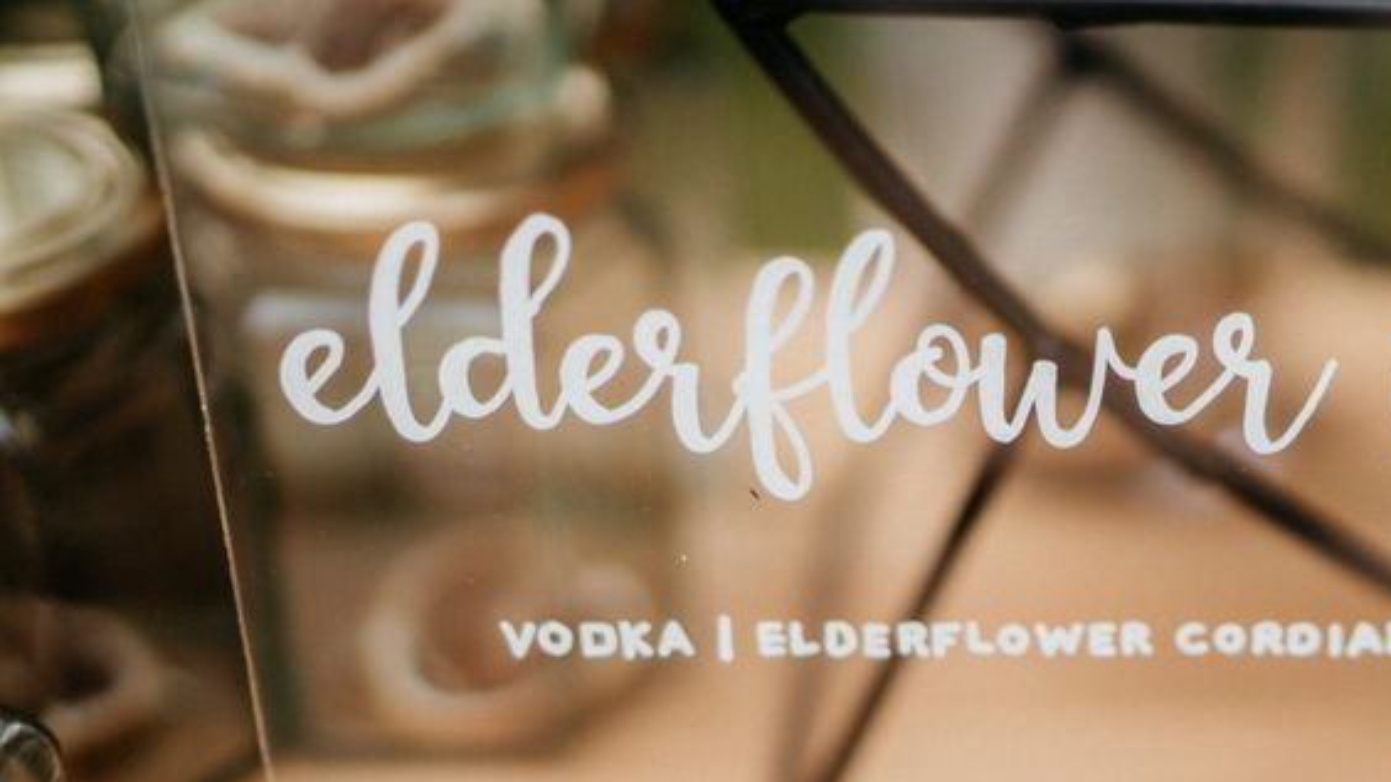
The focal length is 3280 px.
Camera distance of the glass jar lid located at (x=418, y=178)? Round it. 41 centimetres
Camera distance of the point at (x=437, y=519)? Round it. 40 centimetres
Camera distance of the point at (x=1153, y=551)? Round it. 42 centimetres
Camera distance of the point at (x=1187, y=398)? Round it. 39 centimetres
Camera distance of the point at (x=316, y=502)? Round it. 40 centimetres
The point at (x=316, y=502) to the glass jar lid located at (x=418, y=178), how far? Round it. 4 centimetres
